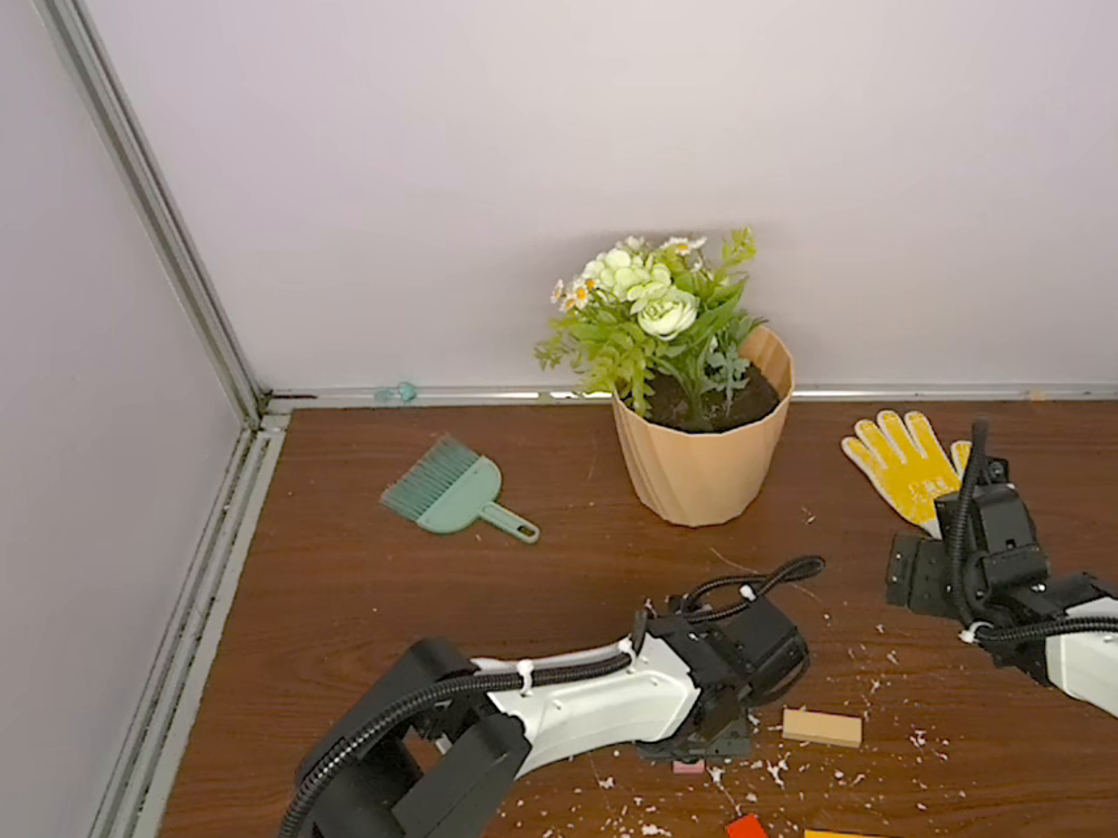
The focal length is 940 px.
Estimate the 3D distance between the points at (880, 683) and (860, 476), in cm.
28.1
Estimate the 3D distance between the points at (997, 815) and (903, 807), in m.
0.088
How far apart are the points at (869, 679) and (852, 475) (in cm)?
28.0
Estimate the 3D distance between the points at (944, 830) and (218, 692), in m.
0.739
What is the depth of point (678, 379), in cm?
98.3
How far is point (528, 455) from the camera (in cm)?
117.7
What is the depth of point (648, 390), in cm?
99.2
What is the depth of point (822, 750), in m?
0.931
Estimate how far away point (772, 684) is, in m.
0.762
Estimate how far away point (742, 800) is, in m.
0.895
